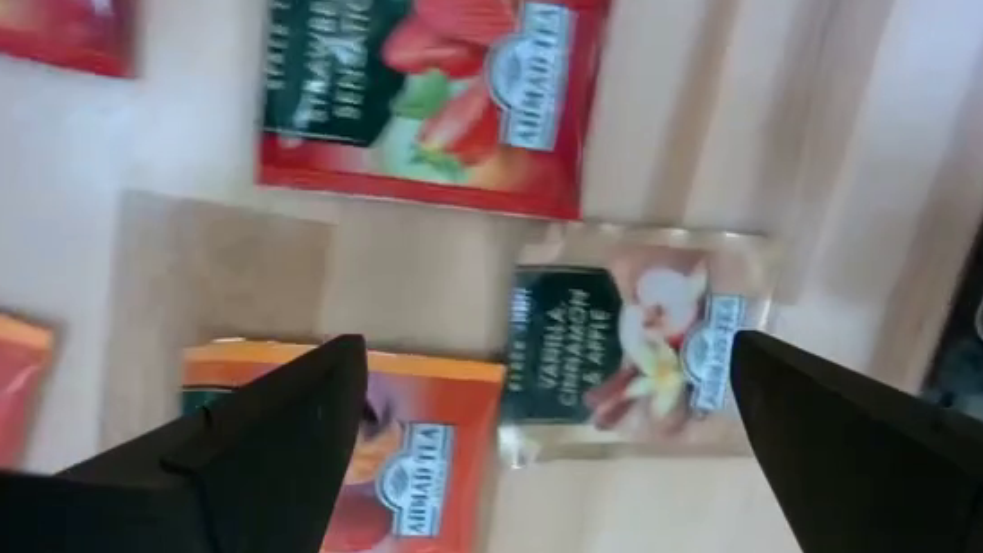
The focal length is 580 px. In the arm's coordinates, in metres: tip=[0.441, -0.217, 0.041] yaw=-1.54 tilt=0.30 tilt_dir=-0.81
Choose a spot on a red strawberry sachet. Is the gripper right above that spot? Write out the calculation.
Red strawberry sachet: pixel (438, 24)
Spot straight below the gripper: (505, 314)
Error right in the image ≈ -0.017 m
Error up in the image ≈ 0.068 m
Image right, in the arm's axes = (cos(yaw), sin(yaw)) = (cos(-1.54), sin(-1.54)) = (0.031, -1.000)
Image up, in the arm's axes = (-sin(yaw), cos(yaw)) = (1.000, 0.031)
Move = error right × image right + error up × image up = -0.017 × (0.031, -1.000) + 0.068 × (1.000, 0.031) = (0.067, 0.019) m
Target = tip + move = (0.441, -0.217) + (0.067, 0.019) = (0.508, -0.198) m
Distance to move = √(0.067² + 0.019²) = 0.070 m
Lined up (within 0.02 m)? 0.070 ≥ 0.02, so no
